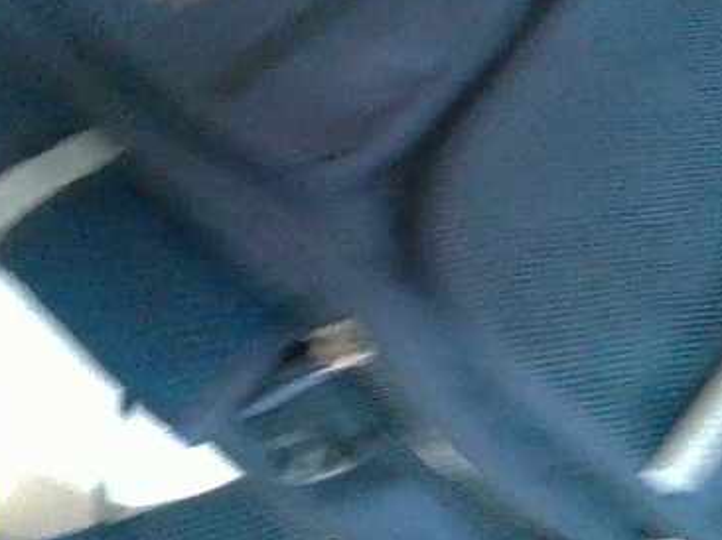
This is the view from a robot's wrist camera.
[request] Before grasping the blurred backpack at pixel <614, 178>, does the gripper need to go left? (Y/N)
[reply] N.
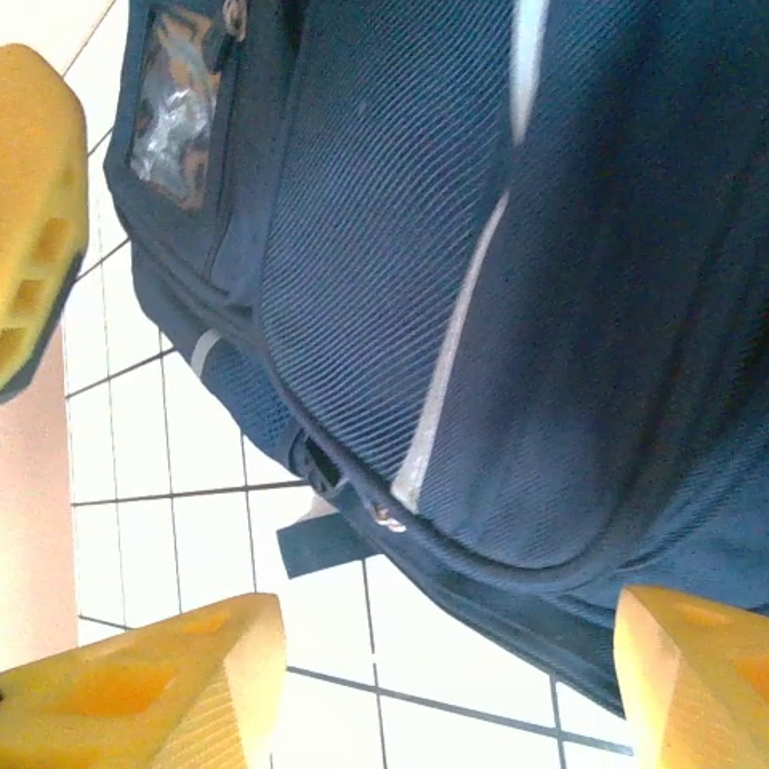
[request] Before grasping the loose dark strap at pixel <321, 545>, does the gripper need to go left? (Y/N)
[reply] Y.
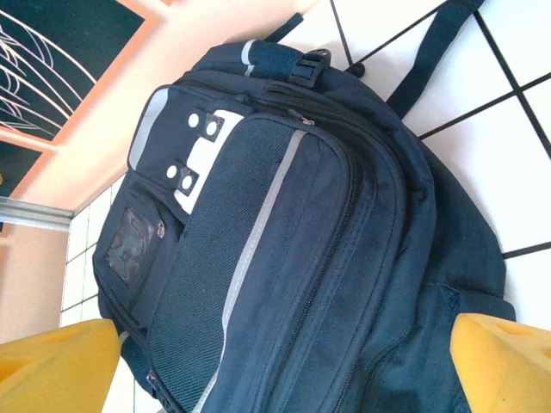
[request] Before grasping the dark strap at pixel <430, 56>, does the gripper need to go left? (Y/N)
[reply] N.
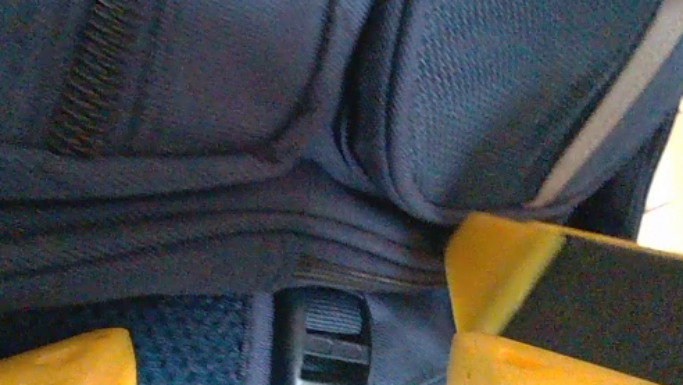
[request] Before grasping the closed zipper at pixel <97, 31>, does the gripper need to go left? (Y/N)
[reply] Y.
